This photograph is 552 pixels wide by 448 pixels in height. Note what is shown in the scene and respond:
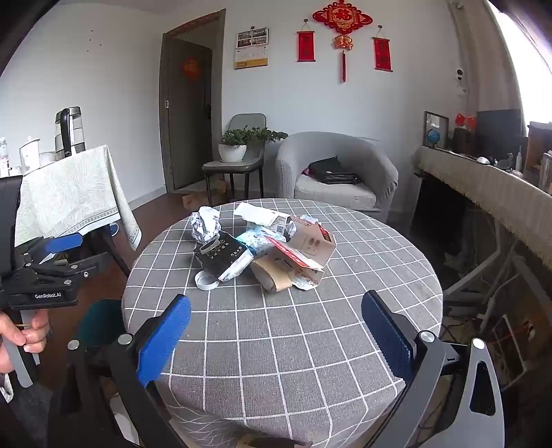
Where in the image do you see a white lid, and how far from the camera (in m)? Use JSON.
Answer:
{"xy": [206, 280], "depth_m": 0.261}

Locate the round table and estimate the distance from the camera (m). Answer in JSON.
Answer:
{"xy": [276, 345], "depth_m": 0.184}

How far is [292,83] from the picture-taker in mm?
1423

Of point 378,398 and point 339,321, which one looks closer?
point 378,398

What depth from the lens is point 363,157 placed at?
130.1 centimetres

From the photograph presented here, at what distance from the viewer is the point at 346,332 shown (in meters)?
0.194

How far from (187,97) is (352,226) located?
2.762 meters

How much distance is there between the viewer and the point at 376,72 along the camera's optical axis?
1161 millimetres

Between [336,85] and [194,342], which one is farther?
[336,85]

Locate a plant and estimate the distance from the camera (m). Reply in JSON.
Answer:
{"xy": [238, 152], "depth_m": 1.515}

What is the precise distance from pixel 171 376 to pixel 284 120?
1.808 metres

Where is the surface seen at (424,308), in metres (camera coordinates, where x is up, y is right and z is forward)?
(-0.096, 0.189, 0.208)

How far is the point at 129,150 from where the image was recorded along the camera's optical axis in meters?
1.693

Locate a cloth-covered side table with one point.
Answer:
[72, 200]

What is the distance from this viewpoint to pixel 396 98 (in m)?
1.208

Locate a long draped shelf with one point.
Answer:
(483, 183)

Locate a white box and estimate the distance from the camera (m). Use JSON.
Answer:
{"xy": [264, 215], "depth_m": 0.328}

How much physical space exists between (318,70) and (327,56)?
0.521 ft

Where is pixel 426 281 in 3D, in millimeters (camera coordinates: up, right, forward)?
(-73, 225, 250)

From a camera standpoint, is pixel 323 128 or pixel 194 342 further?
pixel 323 128

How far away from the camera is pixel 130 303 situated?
21.2 centimetres

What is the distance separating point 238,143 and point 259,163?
9.85 inches

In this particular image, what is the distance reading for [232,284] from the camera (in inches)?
10.28
